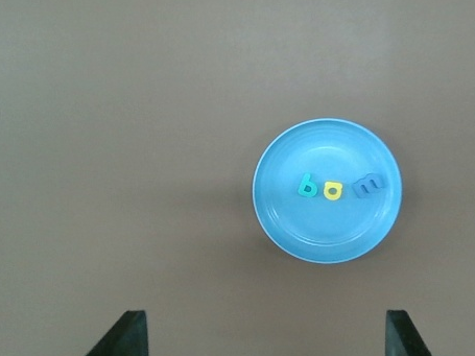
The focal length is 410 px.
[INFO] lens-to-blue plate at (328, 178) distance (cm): 55
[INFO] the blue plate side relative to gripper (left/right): right
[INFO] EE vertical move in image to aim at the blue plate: up
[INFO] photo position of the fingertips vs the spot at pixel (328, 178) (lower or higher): lower
